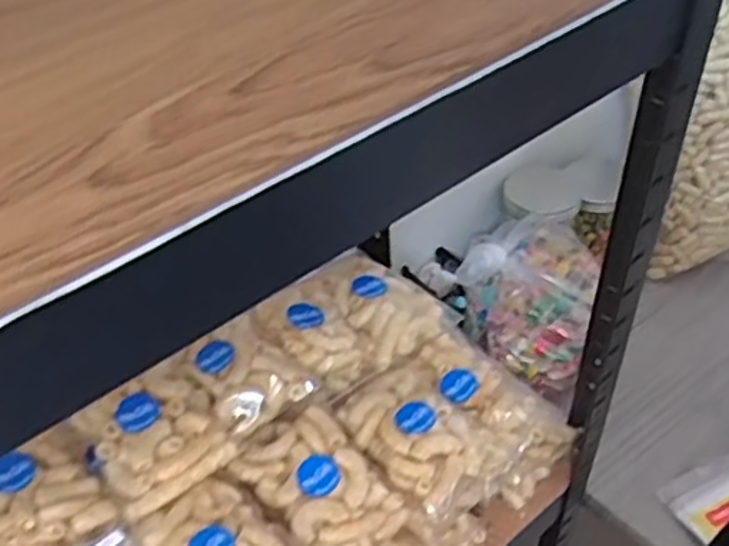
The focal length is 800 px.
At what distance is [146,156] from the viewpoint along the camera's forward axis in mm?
273

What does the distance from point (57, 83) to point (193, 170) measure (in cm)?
8.4

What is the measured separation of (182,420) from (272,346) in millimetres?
92

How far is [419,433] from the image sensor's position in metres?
0.573

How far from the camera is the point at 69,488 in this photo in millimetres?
531

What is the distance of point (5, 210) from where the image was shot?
0.837ft

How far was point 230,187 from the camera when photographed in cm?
26.1

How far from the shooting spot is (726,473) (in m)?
0.777

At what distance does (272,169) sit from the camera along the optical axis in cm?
26.9

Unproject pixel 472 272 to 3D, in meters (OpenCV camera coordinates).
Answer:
(0.109, 0.001, 0.815)

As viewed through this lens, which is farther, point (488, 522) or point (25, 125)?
point (488, 522)

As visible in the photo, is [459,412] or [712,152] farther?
[712,152]

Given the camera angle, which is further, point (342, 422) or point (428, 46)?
point (342, 422)

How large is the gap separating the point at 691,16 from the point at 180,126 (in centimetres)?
26.7

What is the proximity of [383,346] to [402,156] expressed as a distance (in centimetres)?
33.0

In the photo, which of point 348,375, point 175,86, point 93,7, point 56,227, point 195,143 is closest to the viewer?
point 56,227

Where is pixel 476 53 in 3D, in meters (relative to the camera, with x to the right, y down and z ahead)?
(0.043, -0.084, 0.318)

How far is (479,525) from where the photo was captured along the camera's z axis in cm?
63.7

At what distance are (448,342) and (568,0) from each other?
13.88 inches

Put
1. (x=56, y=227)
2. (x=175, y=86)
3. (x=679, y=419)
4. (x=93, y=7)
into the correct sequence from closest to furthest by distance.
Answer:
(x=56, y=227)
(x=175, y=86)
(x=93, y=7)
(x=679, y=419)

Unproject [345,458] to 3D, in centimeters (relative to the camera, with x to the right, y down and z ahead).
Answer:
(-1.4, 13.1, 56.0)

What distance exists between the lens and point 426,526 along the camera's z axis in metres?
0.566

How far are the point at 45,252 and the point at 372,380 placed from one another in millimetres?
403
